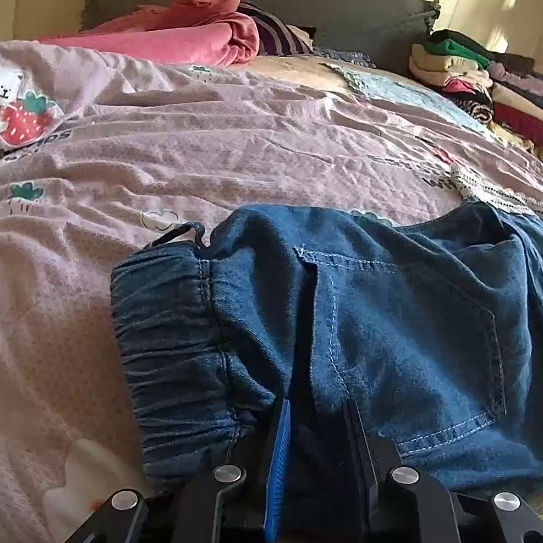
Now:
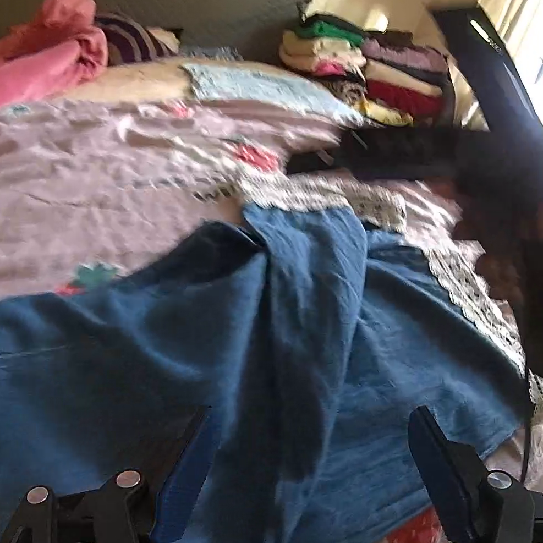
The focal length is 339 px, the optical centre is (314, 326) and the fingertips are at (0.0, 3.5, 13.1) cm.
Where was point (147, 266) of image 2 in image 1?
[422, 224]
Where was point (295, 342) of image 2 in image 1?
out of view
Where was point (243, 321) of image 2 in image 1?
[521, 278]
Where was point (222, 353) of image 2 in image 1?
[516, 297]
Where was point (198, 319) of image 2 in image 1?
[495, 269]
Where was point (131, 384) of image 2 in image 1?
[467, 304]
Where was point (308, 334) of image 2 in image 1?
out of view
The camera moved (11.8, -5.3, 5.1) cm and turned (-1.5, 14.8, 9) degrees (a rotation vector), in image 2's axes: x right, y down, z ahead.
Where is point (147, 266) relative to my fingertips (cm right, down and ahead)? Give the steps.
Match in image 1: (422, 224)
Lens distortion: too large to triangulate
Depth ≈ 20.0 cm
Right of the camera ≈ -10.9 cm
Down from the camera ≈ -3.9 cm
From the fingertips = (right, down, depth) − fingertips = (-10.9, -3.9, 20.0) − (0.0, 3.5, 13.1) = (-10.9, -7.4, 6.9) cm
Between the fingers? no
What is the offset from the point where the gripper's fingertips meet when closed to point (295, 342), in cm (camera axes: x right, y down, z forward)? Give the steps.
Match in image 1: out of view, so can't triangulate
Depth ≈ 19.1 cm
Right of the camera = (x − centre x) × depth ÷ focal length = (295 − 314) × 19.1 ÷ 339 = -1.1 cm
Down from the camera = (y − centre y) × depth ÷ focal length = (342 − 326) × 19.1 ÷ 339 = 0.9 cm
From the fingertips = (right, down, depth) − fingertips = (-1.1, 0.9, 19.1) − (0.0, 3.5, 13.1) = (-1.1, -2.6, 6.0) cm
Between the fingers? no
